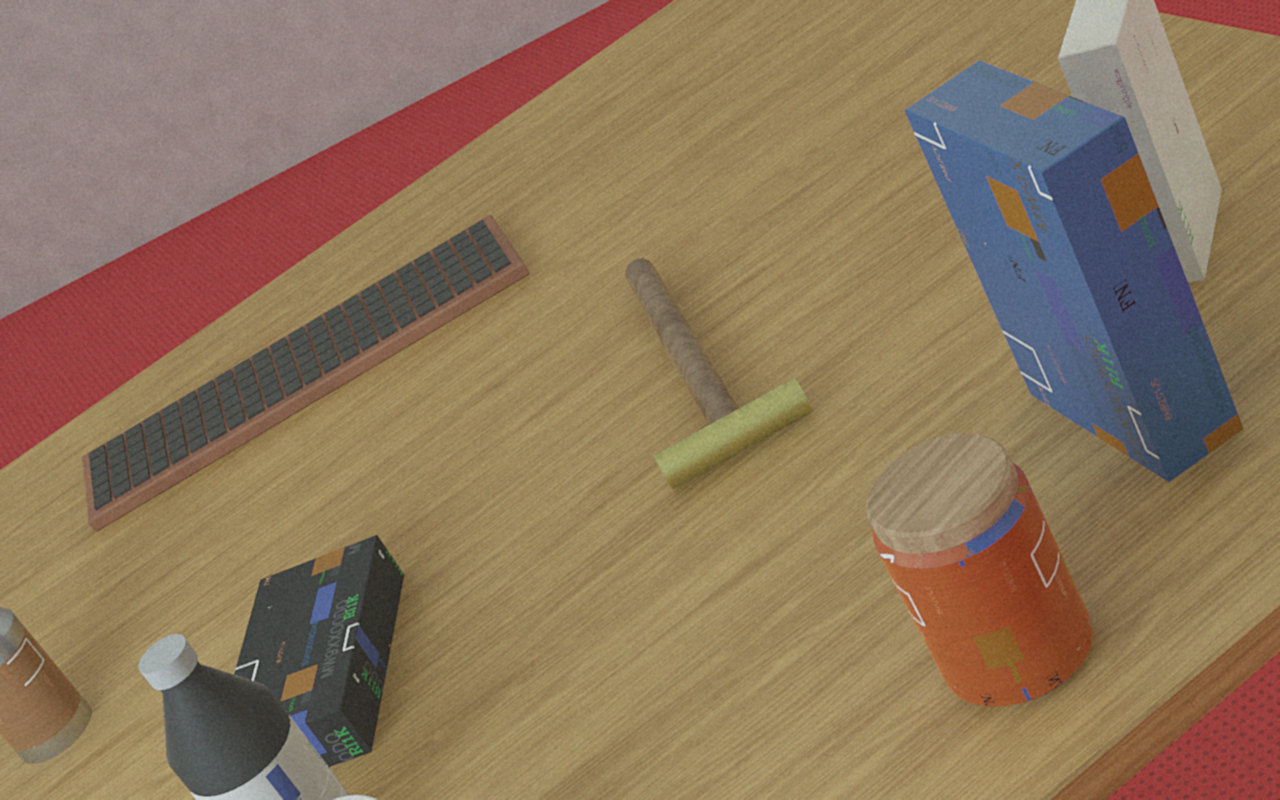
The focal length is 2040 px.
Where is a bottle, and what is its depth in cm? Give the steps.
Pixel: (231, 733)
Opposite edges: (178, 776), (276, 700)
Apparent size = √((276 − 178)² + (776 − 700)²) = 124 px
True size ≈ 6.7 cm
Depth = focal length × true size / apparent size = 2040 × 6.7 / 124 = 110.2 cm
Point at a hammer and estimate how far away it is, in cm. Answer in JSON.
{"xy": [707, 389], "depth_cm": 143.2}
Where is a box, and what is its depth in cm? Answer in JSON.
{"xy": [1157, 111], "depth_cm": 127.8}
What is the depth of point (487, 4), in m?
4.816
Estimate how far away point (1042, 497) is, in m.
1.214
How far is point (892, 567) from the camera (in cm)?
105.3
